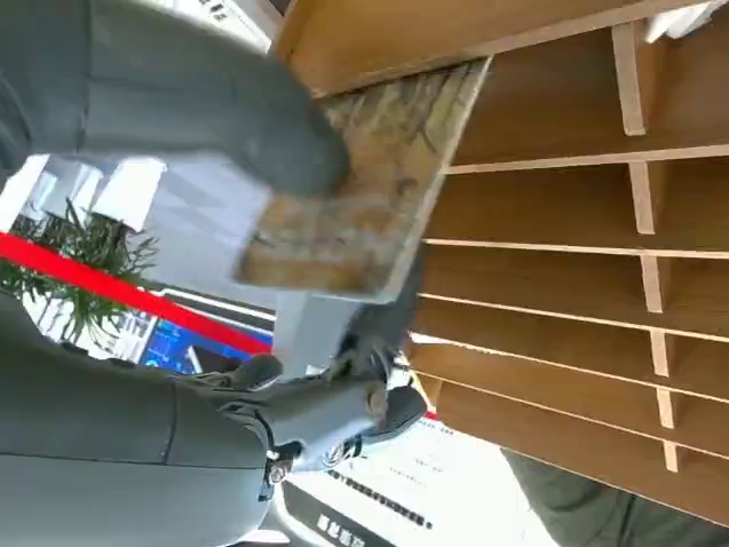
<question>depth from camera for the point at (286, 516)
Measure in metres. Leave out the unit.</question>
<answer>6.018</answer>
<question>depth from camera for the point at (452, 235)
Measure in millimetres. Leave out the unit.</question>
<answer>149</answer>
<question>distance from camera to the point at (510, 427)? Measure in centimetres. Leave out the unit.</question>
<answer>21.7</answer>
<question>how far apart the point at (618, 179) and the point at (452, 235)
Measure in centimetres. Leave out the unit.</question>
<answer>4.4</answer>
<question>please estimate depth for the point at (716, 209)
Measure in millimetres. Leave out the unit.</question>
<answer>114</answer>
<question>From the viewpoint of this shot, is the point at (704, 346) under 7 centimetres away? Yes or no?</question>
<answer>No</answer>
